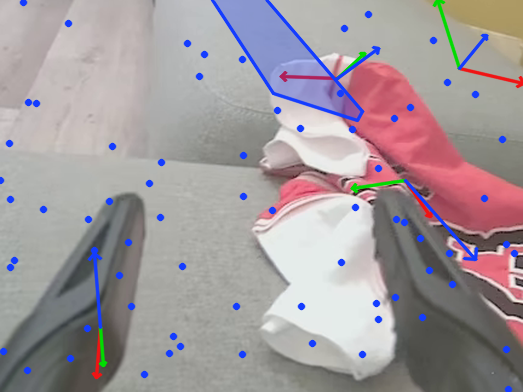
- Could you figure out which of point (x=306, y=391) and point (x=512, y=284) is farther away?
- Point (x=512, y=284)
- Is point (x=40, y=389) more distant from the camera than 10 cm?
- No
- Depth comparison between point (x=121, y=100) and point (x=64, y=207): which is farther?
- Point (x=121, y=100)
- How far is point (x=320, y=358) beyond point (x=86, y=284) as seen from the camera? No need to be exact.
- 18 cm
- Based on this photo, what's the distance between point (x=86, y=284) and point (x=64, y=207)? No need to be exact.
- 28 cm
